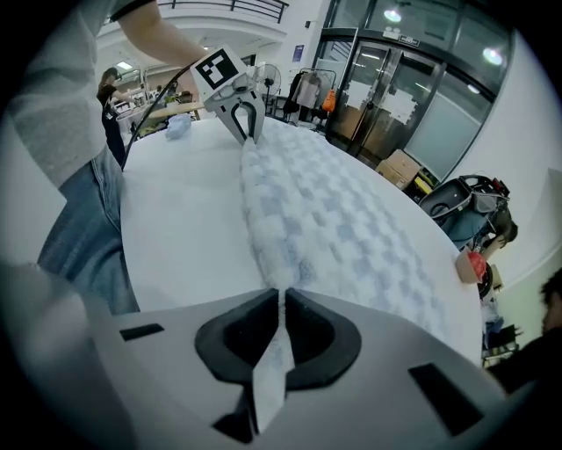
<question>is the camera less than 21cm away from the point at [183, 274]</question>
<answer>Yes.</answer>
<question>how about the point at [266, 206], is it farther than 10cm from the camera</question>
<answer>Yes.</answer>
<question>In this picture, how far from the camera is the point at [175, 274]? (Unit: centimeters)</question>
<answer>10.2cm.</answer>
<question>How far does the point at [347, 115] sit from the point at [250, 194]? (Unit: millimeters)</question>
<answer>3354mm.</answer>
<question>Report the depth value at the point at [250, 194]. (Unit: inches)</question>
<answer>6.7in.</answer>
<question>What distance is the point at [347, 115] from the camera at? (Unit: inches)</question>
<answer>86.9in.</answer>
